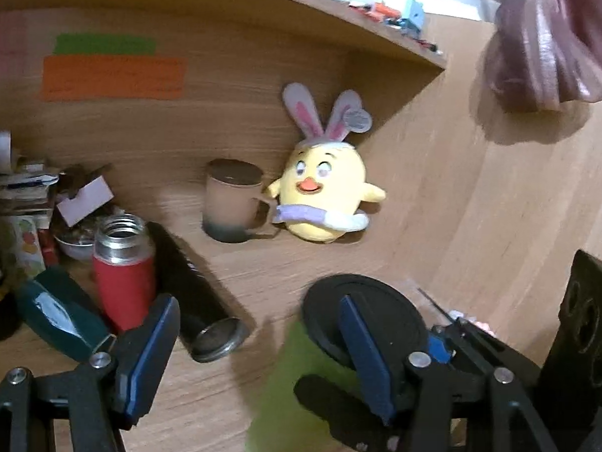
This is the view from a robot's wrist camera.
What depth does the camera see the mug at 234,183 at? [inches] A rough figure will do. Digits only. 18
Any idea how wide the mug at 234,183 is? [inches] A rough figure will do. Digits only. 4
